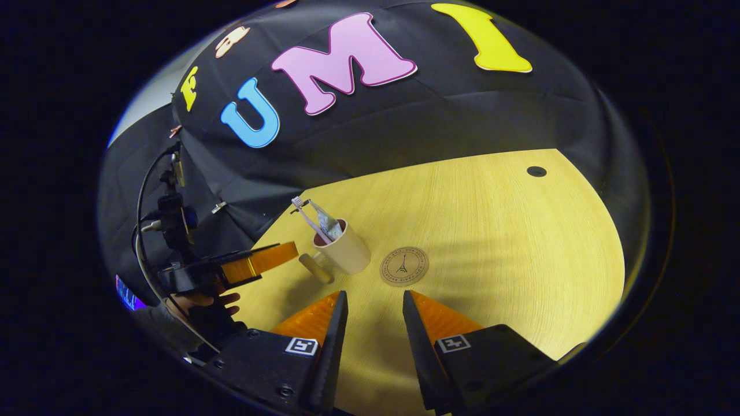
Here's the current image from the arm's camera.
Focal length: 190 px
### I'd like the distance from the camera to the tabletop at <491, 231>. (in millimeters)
271

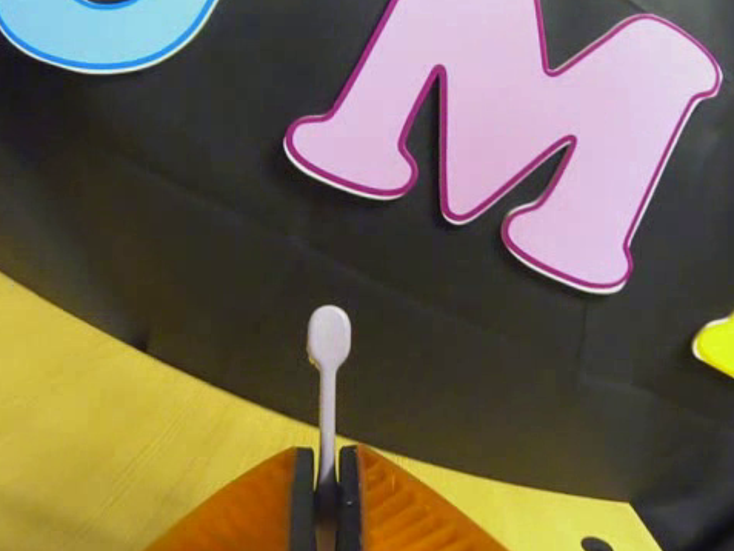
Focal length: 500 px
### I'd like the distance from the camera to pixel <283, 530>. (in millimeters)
100

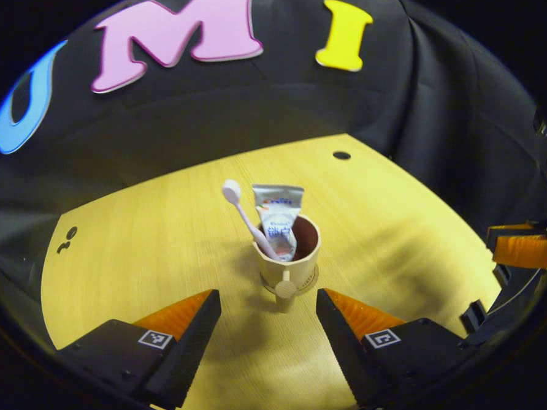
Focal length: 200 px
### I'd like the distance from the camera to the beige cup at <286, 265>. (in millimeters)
184

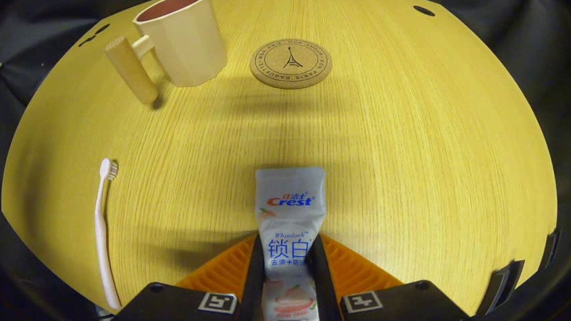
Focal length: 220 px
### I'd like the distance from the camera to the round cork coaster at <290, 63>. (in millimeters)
211

